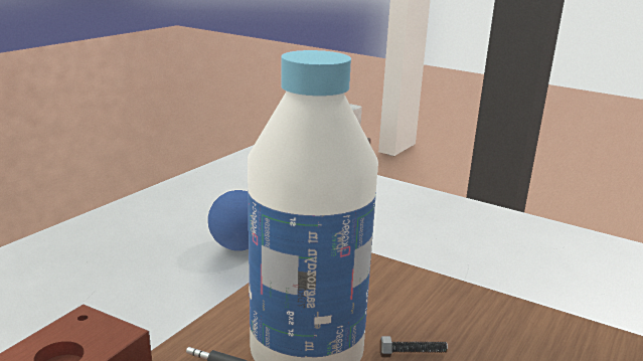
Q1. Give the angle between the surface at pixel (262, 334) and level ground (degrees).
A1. 90 deg

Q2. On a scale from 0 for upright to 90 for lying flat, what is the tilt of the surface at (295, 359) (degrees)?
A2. 1 deg

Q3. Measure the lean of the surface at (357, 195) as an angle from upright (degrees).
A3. 0 deg

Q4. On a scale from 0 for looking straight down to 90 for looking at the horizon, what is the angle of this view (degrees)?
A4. 68 deg

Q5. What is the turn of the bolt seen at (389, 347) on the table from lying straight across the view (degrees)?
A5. 3 deg

